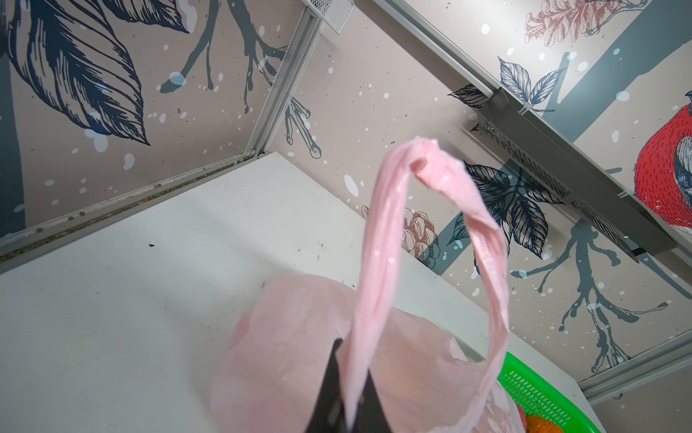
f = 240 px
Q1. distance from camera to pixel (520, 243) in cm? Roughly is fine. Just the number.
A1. 66

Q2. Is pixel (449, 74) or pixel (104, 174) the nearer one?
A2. pixel (104, 174)

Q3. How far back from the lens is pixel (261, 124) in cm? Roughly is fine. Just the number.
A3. 64

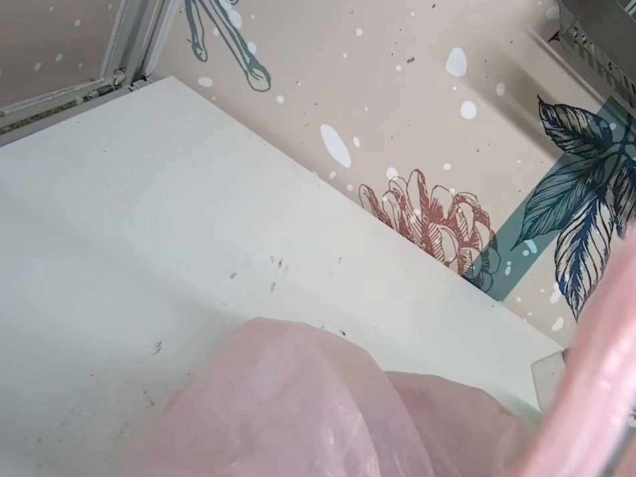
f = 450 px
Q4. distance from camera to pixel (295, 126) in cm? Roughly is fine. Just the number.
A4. 68

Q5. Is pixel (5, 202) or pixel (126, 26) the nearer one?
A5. pixel (5, 202)

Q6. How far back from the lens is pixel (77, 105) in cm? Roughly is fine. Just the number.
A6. 61

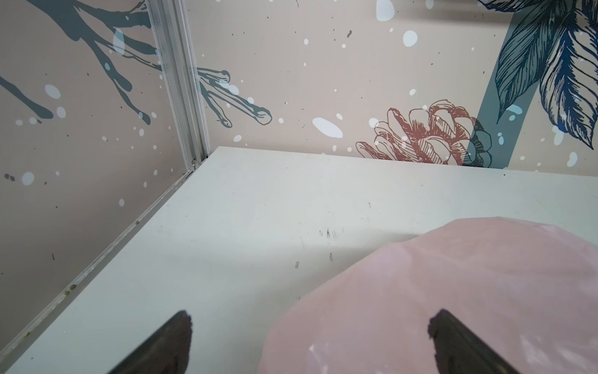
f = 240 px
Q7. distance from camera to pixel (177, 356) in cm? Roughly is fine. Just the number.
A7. 9

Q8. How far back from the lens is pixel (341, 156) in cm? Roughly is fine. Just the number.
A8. 51

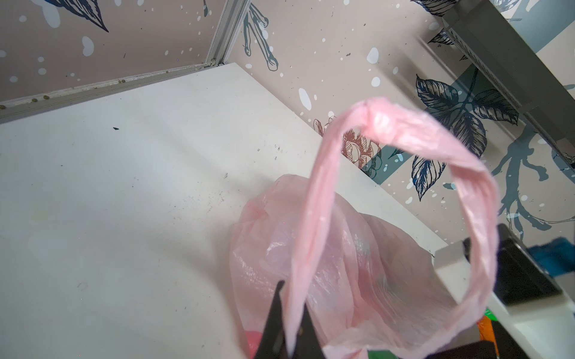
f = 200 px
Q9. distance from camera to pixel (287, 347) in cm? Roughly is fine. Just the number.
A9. 6

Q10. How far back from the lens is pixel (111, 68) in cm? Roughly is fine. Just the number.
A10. 34

